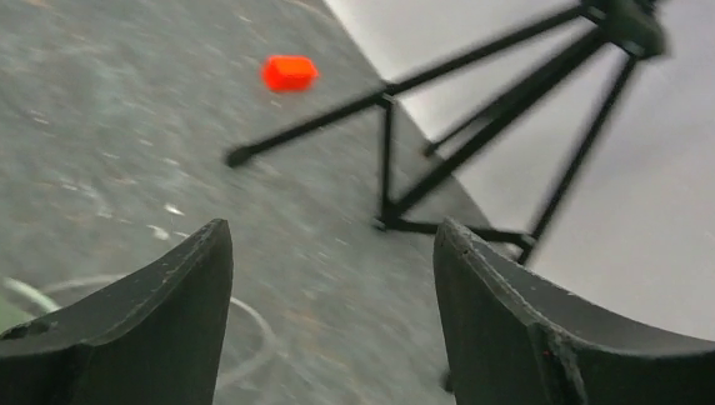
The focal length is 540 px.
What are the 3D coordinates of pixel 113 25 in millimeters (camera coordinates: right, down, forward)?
(-227, -164, 483)

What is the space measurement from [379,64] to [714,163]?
0.386 metres

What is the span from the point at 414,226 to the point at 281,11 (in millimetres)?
333

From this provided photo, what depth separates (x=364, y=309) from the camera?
18.63 inches

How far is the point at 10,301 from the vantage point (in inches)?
12.68

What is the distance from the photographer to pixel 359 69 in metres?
0.668

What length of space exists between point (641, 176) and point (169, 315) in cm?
56.7

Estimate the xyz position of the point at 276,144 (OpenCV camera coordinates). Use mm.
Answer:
(-68, -49, 449)

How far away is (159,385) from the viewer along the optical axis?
87 millimetres

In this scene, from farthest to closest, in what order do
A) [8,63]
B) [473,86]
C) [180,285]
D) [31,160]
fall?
[473,86] → [8,63] → [31,160] → [180,285]

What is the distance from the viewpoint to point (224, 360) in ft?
1.248

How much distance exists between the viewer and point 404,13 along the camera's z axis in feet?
2.210

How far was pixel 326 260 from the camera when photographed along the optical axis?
0.479 metres

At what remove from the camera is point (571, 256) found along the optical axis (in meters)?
0.621

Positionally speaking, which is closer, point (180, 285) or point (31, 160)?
point (180, 285)

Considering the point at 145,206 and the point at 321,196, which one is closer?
the point at 145,206

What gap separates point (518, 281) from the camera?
0.100 metres

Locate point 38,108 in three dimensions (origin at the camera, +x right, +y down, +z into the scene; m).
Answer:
(-0.243, -0.072, 0.397)

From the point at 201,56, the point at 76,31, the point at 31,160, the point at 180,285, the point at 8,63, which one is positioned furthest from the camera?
the point at 201,56

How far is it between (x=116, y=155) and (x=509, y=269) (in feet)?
1.248

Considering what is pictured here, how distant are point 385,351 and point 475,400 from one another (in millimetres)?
366

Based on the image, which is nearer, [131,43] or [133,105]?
[133,105]

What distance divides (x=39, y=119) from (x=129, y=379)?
0.391 m
